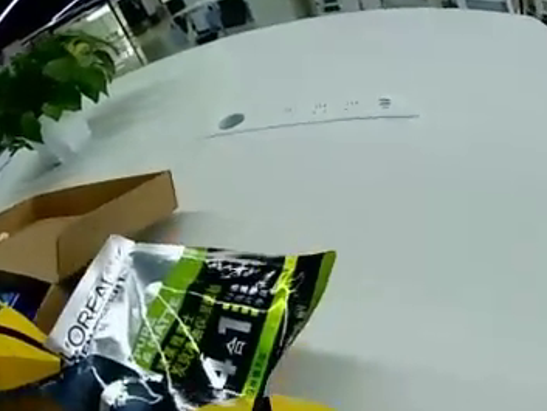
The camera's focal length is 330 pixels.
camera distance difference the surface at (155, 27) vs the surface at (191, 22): 82.8 centimeters
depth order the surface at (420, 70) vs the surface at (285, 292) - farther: the surface at (420, 70)
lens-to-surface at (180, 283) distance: 16.9 centimeters
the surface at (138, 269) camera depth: 18.5 centimeters
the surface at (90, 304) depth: 16.8 centimeters
